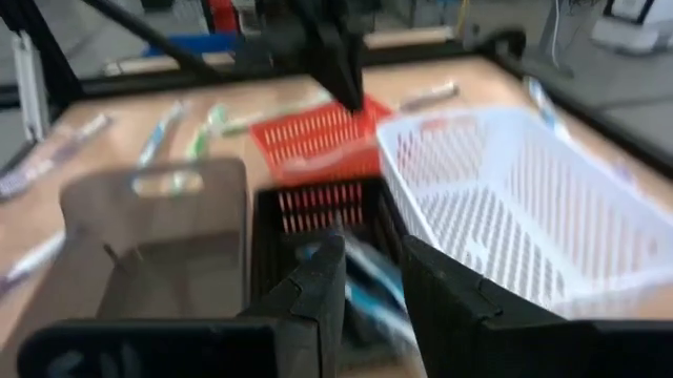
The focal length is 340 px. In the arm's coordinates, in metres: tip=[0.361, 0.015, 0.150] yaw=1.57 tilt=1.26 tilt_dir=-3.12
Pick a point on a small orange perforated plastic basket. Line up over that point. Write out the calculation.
Small orange perforated plastic basket: pixel (302, 135)
Spot straight below the gripper: below the picture
Error right in the picture ≈ -0.059 m
Error up in the picture ≈ 0.269 m
Picture right, in the arm's axes = (cos(yaw), sin(yaw)) = (cos(1.57), sin(1.57)) = (0.001, 1.000)
Picture up, in the arm's axes = (-sin(yaw), cos(yaw)) = (-1.000, 0.001)
Move = error right × picture right + error up × picture up = -0.059 × (0.001, 1.000) + 0.269 × (-1.000, 0.001) = (-0.269, -0.059) m
Goal = tip + move = (0.361, 0.015) + (-0.269, -0.059) = (0.092, -0.044) m
Length of the move = √((-0.269)² + (-0.059)²) = 0.275 m
Already lined up (within 0.02 m)? 0.275 ≥ 0.02, so no
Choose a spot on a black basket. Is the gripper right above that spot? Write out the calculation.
Black basket: pixel (298, 210)
Spot straight below the gripper: below the picture
Error right in the picture ≈ -0.055 m
Error up in the picture ≈ 0.154 m
Picture right, in the arm's axes = (cos(yaw), sin(yaw)) = (cos(1.57), sin(1.57)) = (0.001, 1.000)
Picture up, in the arm's axes = (-sin(yaw), cos(yaw)) = (-1.000, 0.001)
Move = error right × picture right + error up × picture up = -0.055 × (0.001, 1.000) + 0.154 × (-1.000, 0.001) = (-0.154, -0.055) m
Goal = tip + move = (0.361, 0.015) + (-0.154, -0.055) = (0.207, -0.040) m
Length of the move = √((-0.154)² + (-0.055)²) = 0.164 m
Lined up (within 0.02 m)? 0.164 ≥ 0.02, so no
